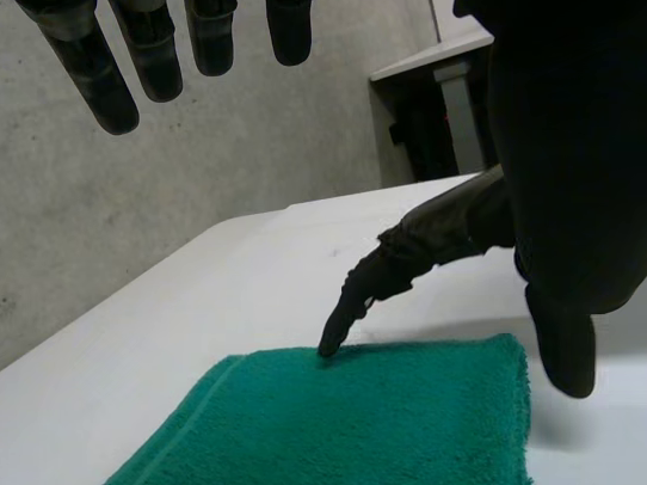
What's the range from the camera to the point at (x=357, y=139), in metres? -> The depth is 1.574 m.
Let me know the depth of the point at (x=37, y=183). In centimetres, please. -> Its depth is about 65.7 cm.
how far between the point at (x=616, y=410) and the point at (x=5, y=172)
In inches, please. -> 28.4 in or so.
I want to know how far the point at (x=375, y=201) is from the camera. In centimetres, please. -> Around 73.8 cm.
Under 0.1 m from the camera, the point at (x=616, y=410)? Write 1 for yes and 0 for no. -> 0
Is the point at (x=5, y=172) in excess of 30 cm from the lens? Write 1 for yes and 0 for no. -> 1
